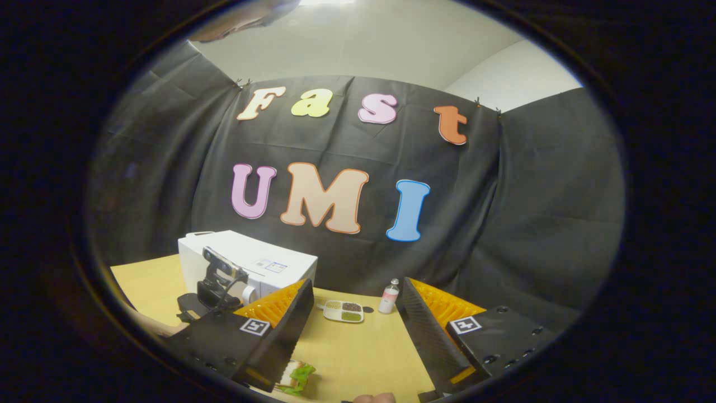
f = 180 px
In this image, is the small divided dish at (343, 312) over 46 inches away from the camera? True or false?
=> false
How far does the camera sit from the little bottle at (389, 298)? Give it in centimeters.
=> 59.8 centimeters
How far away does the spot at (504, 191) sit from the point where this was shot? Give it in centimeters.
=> 66.5 centimeters
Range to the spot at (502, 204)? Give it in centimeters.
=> 66.6 centimeters
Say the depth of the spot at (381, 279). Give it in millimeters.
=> 749 millimeters
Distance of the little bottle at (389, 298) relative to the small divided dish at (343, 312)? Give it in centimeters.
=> 18.7 centimeters
